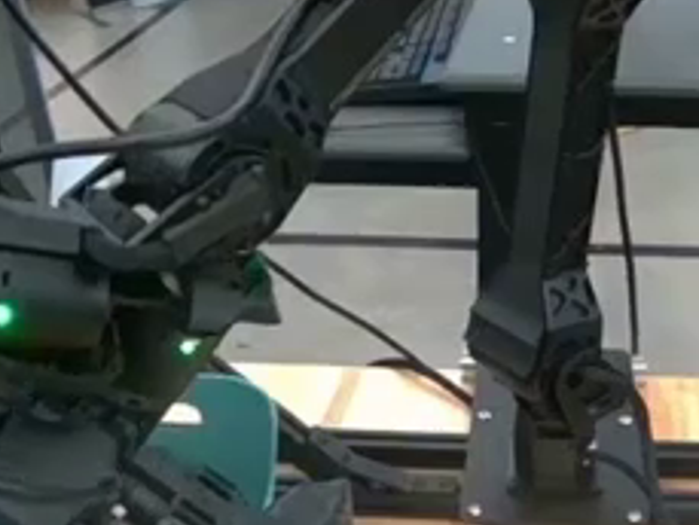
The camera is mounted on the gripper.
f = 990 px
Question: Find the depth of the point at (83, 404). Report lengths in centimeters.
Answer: 46.2 cm

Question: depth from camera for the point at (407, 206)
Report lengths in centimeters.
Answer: 320.3 cm

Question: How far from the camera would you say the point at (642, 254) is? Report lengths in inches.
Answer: 109.6 in

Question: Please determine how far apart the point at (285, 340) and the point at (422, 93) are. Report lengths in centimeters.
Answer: 136.4 cm

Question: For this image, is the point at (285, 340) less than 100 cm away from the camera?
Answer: Nope

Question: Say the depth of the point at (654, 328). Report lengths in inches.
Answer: 95.8 in

